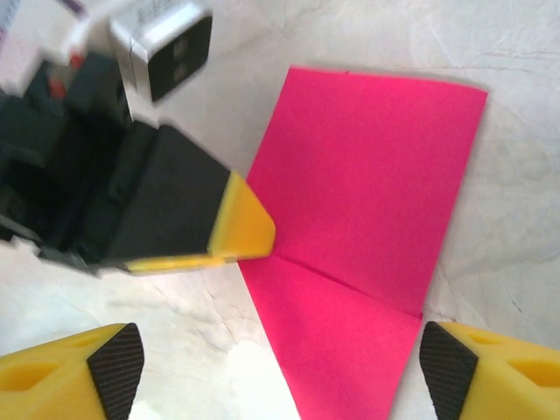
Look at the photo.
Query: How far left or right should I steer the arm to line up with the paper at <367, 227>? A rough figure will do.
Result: 43 millimeters right
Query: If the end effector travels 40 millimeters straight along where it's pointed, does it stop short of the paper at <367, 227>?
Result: yes
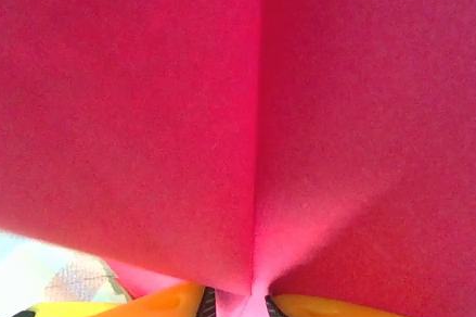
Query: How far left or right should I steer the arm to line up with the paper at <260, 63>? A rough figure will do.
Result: 1 millimeter right
